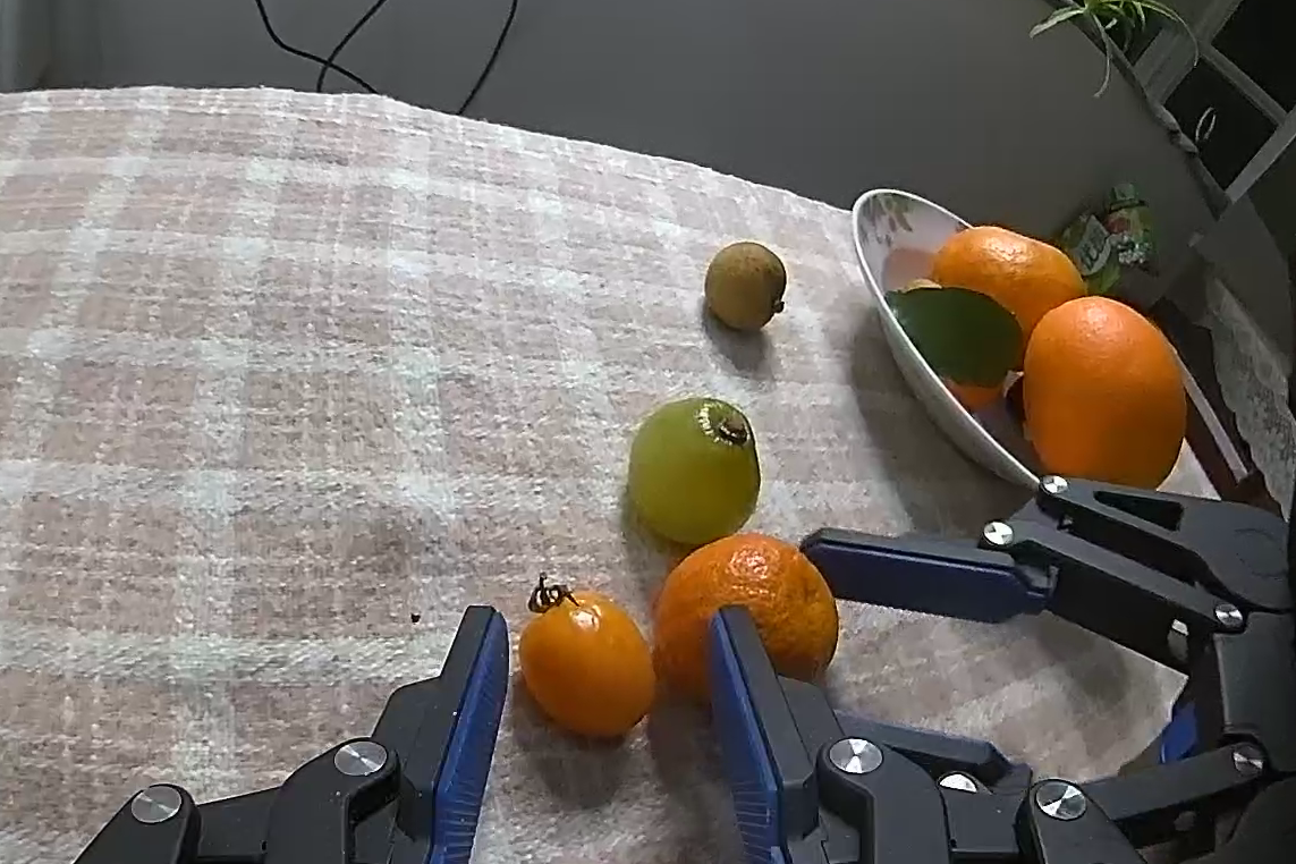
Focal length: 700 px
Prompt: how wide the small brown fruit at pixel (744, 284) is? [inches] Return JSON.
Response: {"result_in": 1.1}

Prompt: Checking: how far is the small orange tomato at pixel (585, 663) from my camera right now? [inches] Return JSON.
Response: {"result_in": 4.8}

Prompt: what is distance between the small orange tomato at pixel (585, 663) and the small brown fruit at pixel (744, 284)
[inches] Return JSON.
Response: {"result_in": 5.5}

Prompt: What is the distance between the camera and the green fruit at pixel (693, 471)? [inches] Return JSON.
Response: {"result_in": 6.1}

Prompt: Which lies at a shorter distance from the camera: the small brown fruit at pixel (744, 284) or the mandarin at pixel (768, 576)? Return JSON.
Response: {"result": "mandarin"}

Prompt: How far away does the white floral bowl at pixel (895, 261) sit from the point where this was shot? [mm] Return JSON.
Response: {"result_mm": 279}

